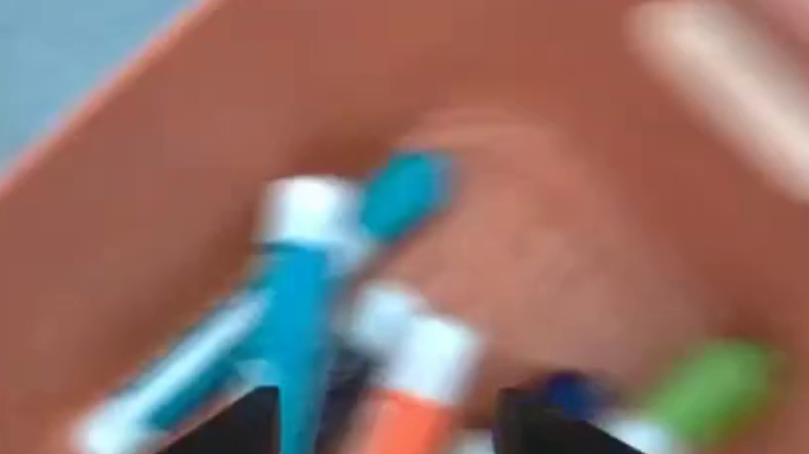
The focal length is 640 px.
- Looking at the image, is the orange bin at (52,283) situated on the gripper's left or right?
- Left.
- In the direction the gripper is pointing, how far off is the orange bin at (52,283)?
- 1.3 in.
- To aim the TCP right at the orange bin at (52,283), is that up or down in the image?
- Up.
